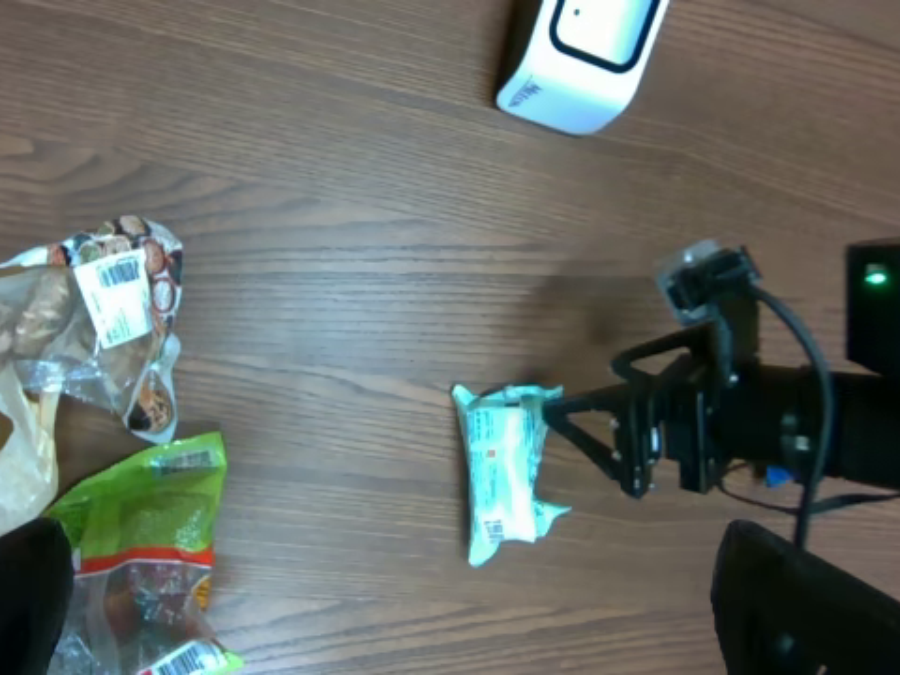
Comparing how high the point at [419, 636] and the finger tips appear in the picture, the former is lower.
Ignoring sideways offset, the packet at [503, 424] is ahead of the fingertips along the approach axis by 30.8cm.
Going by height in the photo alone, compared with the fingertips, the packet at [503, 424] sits higher.
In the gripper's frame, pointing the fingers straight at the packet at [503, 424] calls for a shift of 8.9cm right and 18.4cm down.
